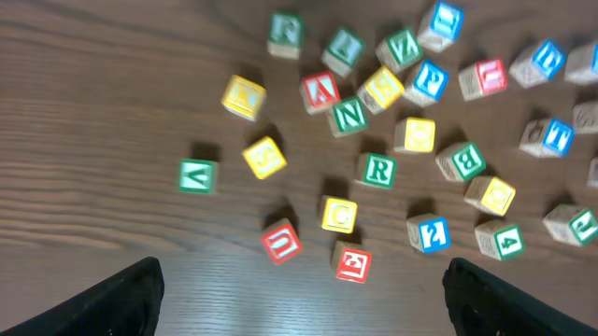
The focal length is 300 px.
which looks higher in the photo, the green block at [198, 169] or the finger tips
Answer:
The green block at [198, 169] is higher in the photo.
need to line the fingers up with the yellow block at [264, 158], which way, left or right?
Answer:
Left!
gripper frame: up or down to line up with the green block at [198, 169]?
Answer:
The gripper should go down.
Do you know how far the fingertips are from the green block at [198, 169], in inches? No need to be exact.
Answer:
I estimate 8 in.
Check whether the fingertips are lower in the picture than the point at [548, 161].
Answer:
Yes.
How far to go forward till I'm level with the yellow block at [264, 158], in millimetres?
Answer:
Something like 188 mm.
